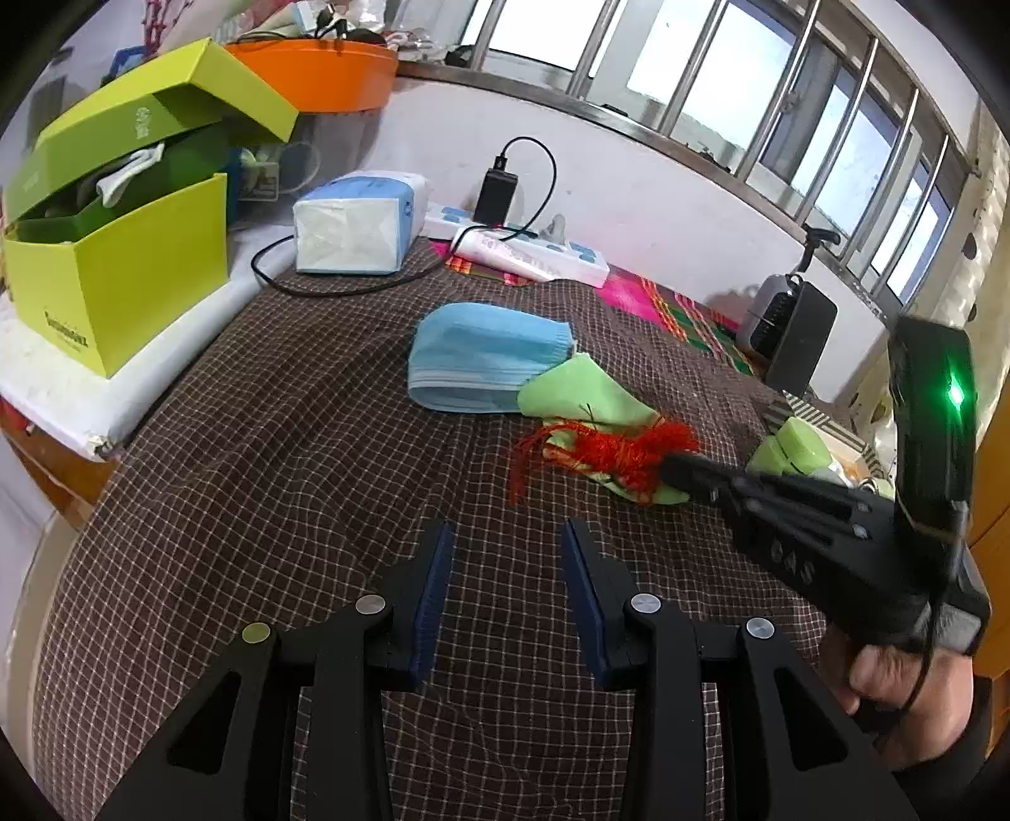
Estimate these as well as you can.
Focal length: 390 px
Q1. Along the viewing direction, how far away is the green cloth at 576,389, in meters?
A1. I'd estimate 0.202 meters.

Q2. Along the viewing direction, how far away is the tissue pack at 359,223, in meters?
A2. I'd estimate 0.240 meters.

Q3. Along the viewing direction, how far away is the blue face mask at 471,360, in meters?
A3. I'd estimate 0.201 meters.

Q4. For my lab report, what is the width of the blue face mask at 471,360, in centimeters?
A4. Around 7.5 centimeters across.

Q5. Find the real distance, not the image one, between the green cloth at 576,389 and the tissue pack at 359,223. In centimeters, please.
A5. Just about 19.6 centimeters.

